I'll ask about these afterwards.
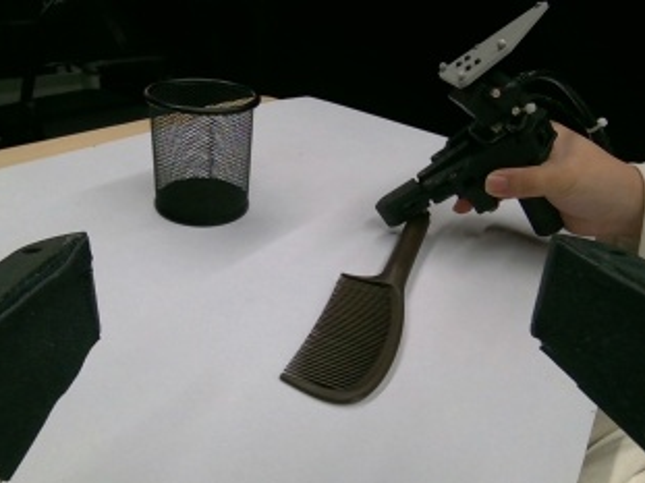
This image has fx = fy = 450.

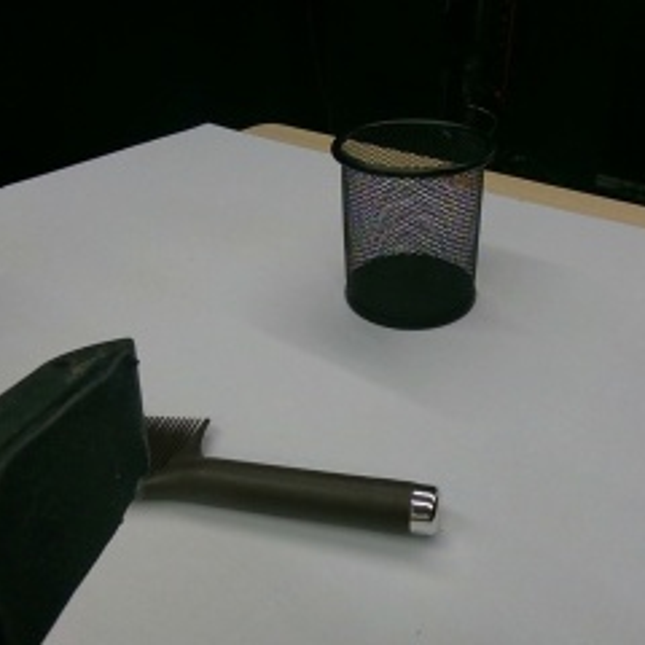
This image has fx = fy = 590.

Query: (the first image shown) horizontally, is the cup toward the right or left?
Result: Left
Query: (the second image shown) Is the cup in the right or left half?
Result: Right
